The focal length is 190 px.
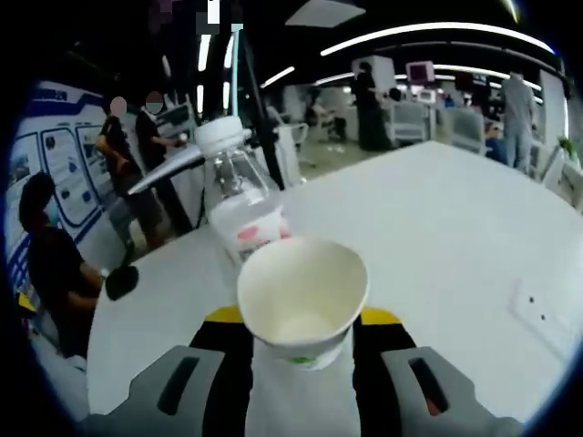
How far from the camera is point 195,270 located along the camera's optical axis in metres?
0.25

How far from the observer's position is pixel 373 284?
0.614 ft

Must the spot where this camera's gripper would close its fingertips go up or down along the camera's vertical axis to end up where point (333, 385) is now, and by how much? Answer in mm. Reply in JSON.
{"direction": "down", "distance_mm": 75}

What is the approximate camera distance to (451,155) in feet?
1.55

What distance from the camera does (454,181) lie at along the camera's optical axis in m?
0.33

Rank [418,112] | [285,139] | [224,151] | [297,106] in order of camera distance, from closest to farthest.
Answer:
[224,151], [285,139], [418,112], [297,106]

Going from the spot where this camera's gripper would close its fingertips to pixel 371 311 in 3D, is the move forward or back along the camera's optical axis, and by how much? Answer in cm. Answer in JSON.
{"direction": "back", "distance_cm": 3.5}

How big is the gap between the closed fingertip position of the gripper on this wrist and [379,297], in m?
0.08

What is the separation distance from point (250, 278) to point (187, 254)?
0.844ft

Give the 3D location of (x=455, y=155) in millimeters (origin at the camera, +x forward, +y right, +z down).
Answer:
(468, 523, -224)

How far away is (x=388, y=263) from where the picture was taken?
204 millimetres

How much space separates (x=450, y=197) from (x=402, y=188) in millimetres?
103

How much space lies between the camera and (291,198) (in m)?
0.39

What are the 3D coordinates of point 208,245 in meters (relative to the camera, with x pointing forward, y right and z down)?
(0.304, -0.160, 0.041)

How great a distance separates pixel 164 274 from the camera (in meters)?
0.26

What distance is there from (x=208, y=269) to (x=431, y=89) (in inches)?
134.88

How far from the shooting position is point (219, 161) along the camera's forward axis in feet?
0.35

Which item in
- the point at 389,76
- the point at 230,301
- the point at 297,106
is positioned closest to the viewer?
the point at 230,301

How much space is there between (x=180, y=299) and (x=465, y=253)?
0.38 m

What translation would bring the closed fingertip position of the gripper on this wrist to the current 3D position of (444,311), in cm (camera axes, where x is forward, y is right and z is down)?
(0.6, 12.8, 3.2)

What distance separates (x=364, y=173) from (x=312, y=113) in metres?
3.85

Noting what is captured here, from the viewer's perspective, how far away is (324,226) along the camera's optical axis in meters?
0.29

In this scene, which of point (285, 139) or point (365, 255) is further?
point (285, 139)

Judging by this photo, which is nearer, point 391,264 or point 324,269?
point 324,269

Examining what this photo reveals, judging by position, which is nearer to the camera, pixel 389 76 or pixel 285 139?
pixel 285 139

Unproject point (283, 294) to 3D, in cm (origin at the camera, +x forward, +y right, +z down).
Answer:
(12.0, -1.1, 4.8)

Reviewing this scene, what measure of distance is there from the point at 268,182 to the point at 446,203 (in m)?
0.32
